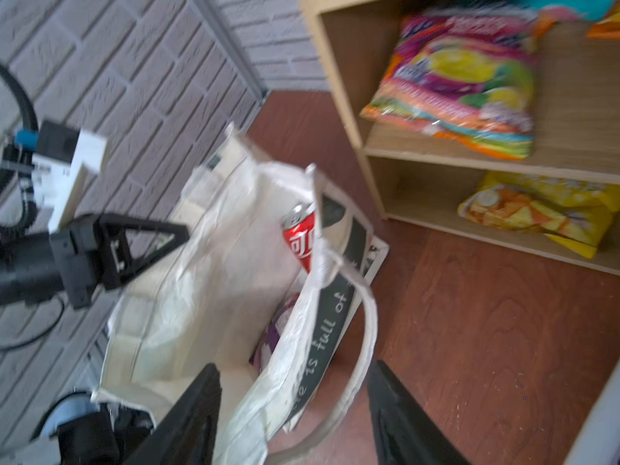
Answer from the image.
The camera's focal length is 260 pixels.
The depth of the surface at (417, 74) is 235 mm.
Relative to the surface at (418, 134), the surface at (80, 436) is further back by 69 mm.
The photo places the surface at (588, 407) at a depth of 283 mm.
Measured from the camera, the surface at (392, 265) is 411 mm away.
